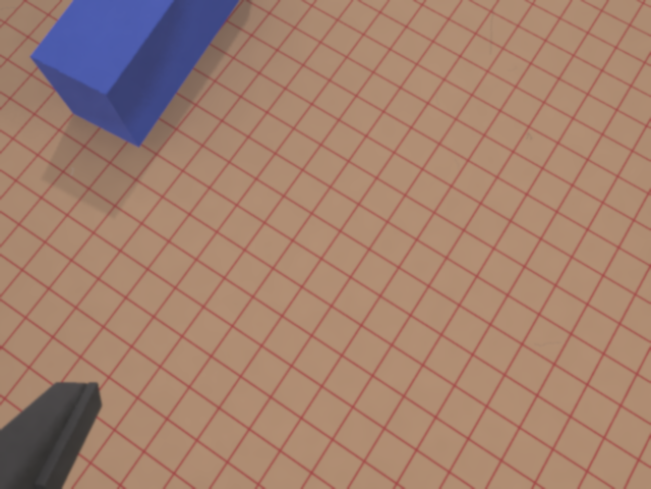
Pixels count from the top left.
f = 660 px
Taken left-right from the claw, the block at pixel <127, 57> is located 8.6cm left.
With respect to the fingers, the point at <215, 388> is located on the left.
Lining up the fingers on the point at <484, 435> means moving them 3.9cm right and 9.0cm down.
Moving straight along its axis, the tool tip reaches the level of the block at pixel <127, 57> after 14.1cm.
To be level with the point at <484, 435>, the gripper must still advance 8.5cm.
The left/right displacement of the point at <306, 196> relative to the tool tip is 2.6cm left.
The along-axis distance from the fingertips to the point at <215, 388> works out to 9.2cm.
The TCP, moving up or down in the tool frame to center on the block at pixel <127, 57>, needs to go 2.4cm up.
